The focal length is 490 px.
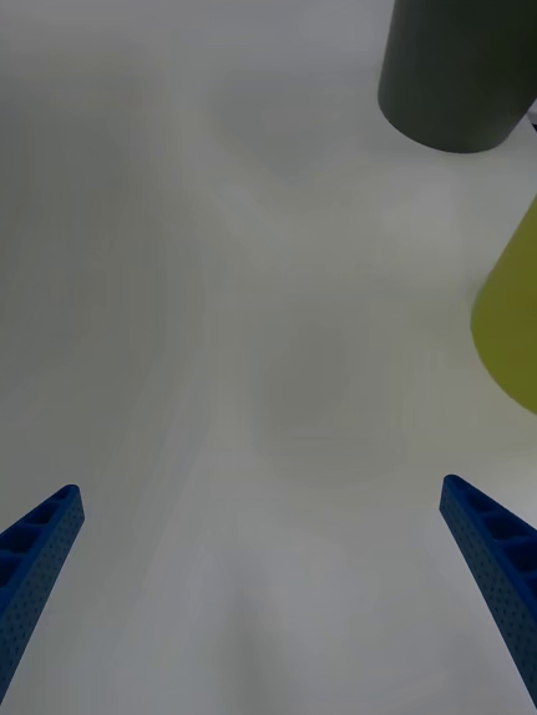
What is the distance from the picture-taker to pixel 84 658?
0.273 meters

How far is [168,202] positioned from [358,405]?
0.252m

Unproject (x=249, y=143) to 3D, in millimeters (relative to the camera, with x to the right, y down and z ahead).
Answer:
(-19, -221, 502)

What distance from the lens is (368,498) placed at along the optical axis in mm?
344

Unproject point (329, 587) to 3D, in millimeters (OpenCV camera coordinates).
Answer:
(39, 146, 312)

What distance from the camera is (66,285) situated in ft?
1.275

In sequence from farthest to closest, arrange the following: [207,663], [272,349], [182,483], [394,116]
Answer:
[394,116]
[272,349]
[182,483]
[207,663]

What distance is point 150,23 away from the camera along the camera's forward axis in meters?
0.582

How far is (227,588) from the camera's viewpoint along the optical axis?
302 millimetres

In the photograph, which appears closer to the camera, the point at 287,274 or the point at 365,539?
the point at 365,539

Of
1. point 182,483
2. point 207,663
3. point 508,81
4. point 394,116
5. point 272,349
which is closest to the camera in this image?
point 207,663

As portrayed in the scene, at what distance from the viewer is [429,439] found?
0.374 metres

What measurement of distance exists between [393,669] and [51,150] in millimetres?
504

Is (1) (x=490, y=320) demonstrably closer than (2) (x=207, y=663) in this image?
No

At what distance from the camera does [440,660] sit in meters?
0.303

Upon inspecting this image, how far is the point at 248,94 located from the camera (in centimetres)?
54.2

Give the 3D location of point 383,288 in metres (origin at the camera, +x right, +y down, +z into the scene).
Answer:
(0.102, -0.062, 0.437)

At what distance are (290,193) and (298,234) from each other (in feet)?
0.175

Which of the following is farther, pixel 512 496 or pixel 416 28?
pixel 416 28

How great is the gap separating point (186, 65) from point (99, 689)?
593 millimetres

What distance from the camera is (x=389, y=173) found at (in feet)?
1.678

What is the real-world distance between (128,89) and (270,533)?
18.73 inches

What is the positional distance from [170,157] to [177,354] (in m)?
0.221
